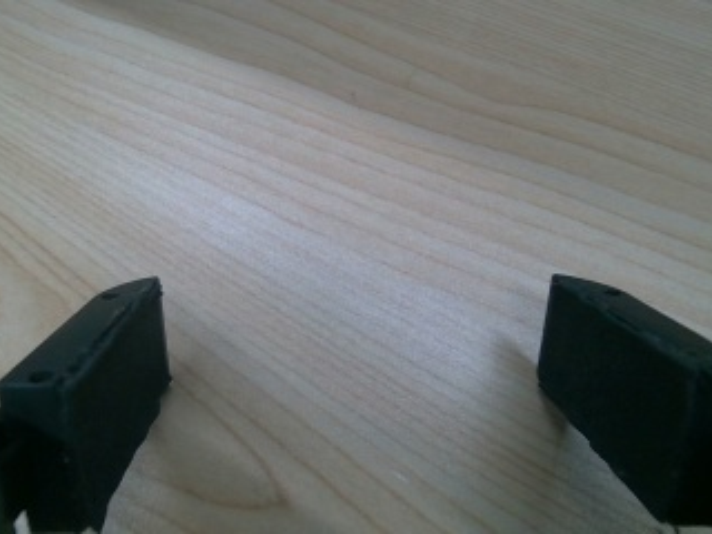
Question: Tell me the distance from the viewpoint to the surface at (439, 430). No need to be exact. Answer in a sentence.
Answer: Relative to the camera, the surface at (439, 430) sits at a depth of 10 cm.

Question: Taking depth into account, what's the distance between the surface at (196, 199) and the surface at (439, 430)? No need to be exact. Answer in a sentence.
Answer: The 3D distance between the surface at (196, 199) and the surface at (439, 430) comes to 8 cm.

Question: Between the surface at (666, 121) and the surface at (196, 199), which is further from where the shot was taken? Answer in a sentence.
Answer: In this photo, of the surface at (196, 199) and the surface at (666, 121), the more distant one is the surface at (666, 121).

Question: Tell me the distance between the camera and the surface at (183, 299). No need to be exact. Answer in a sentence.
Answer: The camera depth at the surface at (183, 299) is 11 cm.

